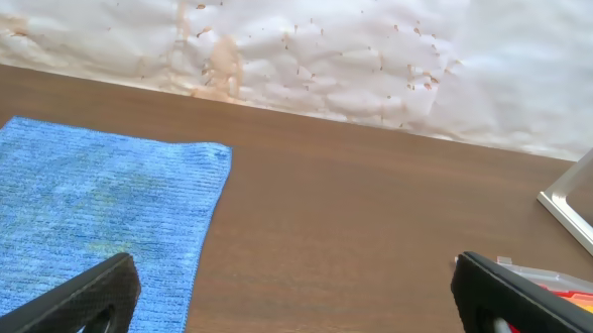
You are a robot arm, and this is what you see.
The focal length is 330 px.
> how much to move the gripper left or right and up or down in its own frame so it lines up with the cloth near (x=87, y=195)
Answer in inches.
8.7 inches left / 4.5 inches down
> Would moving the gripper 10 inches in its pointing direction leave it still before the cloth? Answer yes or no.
No
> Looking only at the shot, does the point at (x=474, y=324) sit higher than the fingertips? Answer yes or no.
No
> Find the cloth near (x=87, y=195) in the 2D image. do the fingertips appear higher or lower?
Lower
